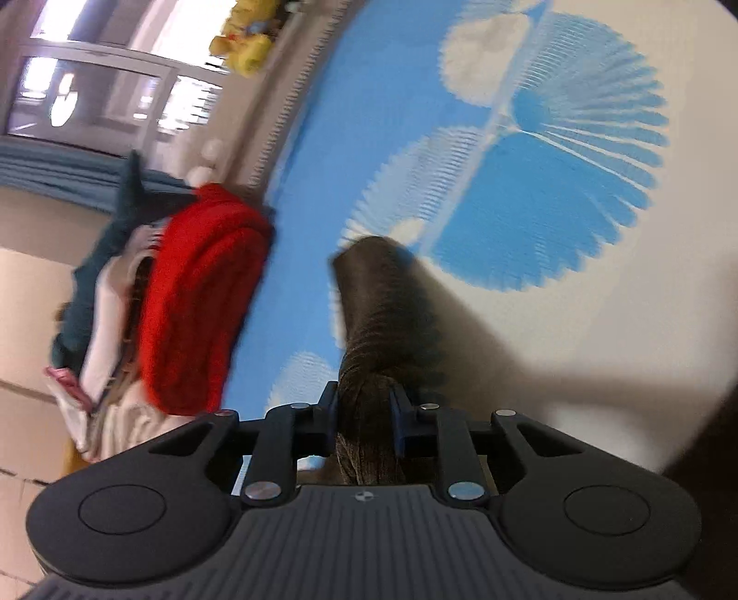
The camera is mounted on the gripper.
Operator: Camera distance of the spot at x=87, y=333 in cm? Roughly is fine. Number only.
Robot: 86
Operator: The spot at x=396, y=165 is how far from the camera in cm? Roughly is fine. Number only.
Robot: 39
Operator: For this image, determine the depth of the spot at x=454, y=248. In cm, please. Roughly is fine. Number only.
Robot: 29
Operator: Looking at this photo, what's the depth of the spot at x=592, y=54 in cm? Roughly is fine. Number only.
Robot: 18
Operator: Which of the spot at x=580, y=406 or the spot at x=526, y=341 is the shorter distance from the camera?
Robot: spot at x=580, y=406
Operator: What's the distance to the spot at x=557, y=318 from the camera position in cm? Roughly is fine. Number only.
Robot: 19
